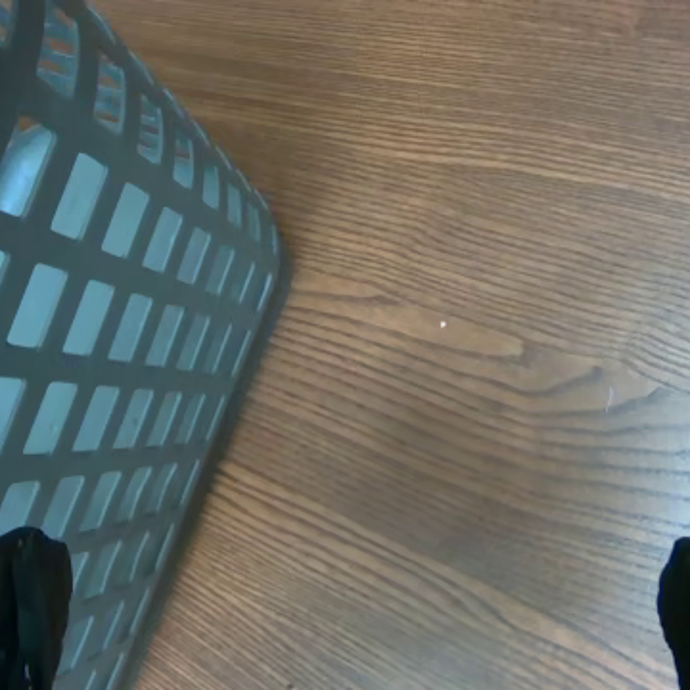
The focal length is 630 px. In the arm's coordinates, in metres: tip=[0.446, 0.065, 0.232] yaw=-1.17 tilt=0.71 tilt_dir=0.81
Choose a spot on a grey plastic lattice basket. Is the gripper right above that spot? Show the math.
Grey plastic lattice basket: pixel (18, 261)
Where the gripper would land: (505, 494)
Offset right in the image ~ -0.114 m
Offset up in the image ~ 0.071 m
Image right, in the arm's axes = (cos(yaw), sin(yaw)) = (cos(-1.17), sin(-1.17)) = (0.390, -0.921)
Image up, in the arm's axes = (-sin(yaw), cos(yaw)) = (0.921, 0.390)
Move = offset right * image right + offset up * image up = -0.114 * (0.390, -0.921) + 0.071 * (0.921, 0.390) = (0.021, 0.133) m
Goal = tip + move = (0.446, 0.065) + (0.021, 0.133) = (0.467, 0.198) m
Distance to move = sqrt(0.021**2 + 0.133**2) = 0.135 m
Lined up (within 0.02 m)? 0.135 >= 0.02, so no
